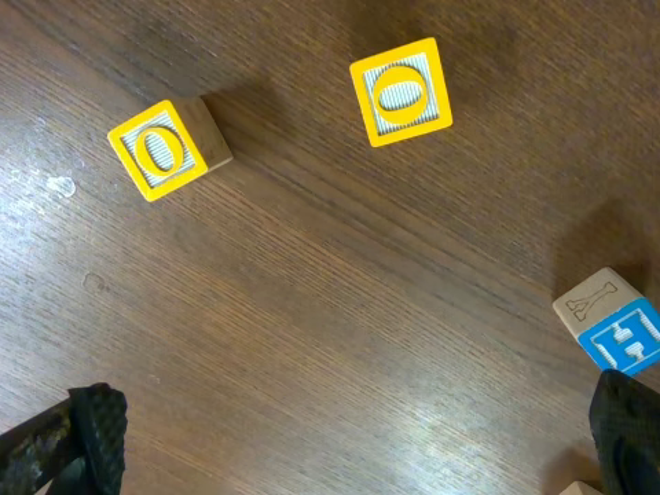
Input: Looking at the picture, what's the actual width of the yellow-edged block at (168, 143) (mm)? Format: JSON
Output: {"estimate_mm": 39}
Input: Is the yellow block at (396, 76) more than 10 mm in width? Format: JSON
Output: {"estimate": true}
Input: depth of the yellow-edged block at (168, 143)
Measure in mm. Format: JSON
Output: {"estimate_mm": 168}
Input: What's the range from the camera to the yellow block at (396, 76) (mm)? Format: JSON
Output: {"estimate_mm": 153}
